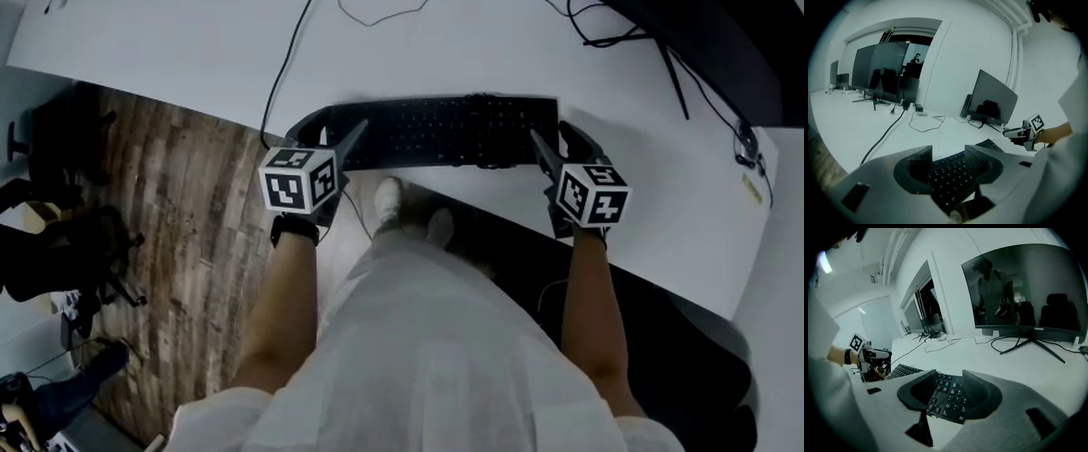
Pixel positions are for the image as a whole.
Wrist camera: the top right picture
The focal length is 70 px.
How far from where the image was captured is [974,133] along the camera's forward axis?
0.436 m

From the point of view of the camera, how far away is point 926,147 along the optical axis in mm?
81

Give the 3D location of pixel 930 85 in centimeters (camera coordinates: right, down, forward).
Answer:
(-17.5, -26.2, 60.6)

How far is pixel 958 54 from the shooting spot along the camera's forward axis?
21.65 inches

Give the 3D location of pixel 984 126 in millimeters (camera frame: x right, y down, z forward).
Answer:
(367, 152, 617)

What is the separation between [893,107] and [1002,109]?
97.4 centimetres

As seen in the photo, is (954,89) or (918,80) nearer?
(918,80)

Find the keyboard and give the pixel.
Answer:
(952, 177)

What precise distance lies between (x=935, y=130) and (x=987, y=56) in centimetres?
98.1

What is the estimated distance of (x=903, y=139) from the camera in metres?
0.221

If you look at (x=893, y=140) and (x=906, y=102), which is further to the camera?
(x=906, y=102)

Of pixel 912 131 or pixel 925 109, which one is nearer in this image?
pixel 912 131

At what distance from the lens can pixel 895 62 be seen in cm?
27.2

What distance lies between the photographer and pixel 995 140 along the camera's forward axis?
412 mm

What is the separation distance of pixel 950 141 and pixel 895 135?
250 mm

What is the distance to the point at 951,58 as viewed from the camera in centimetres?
55.1

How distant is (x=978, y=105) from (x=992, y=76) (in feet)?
1.765

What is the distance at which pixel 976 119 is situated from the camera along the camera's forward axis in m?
0.690
